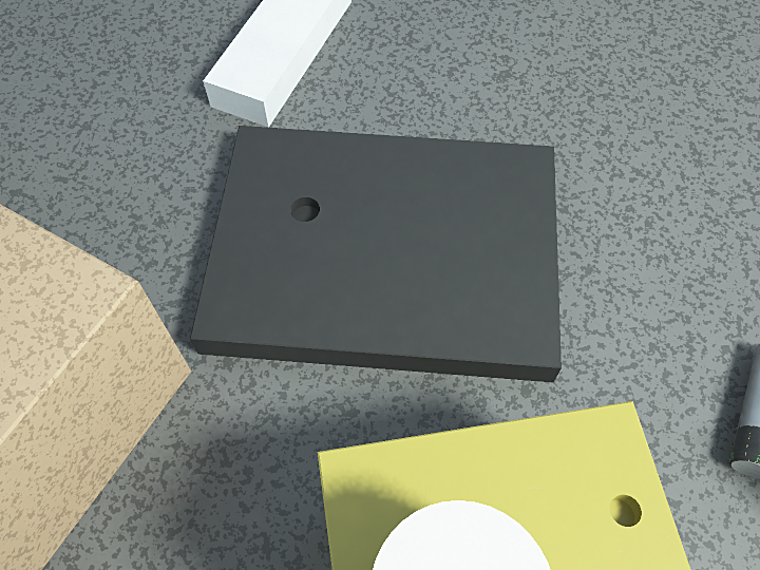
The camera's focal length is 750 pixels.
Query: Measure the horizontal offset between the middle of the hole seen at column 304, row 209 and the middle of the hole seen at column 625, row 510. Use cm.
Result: 16.4
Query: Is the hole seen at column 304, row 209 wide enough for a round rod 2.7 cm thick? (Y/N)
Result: N
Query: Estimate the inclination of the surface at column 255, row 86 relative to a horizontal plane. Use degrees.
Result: 0
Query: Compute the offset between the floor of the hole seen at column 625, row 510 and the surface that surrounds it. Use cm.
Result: 0.6
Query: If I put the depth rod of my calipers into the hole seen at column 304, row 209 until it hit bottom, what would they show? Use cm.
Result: 0.6
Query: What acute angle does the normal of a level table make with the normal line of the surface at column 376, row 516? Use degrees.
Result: 0
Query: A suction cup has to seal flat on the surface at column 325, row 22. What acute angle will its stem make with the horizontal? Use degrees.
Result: 1
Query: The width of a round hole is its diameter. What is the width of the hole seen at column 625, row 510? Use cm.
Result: 0.8
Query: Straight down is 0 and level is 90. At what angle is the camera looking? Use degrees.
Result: 29
